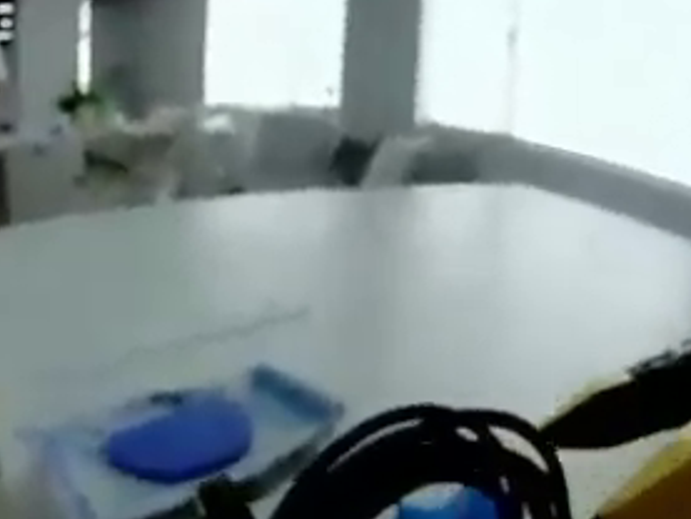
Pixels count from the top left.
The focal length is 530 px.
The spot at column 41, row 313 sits 517 mm from the camera.
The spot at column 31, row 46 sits 4438 mm from the camera.
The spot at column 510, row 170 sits 2569 mm from the camera.
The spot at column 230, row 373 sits 442 mm from the camera.
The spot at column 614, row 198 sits 2191 mm from the camera.
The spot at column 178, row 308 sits 564 mm from the camera.
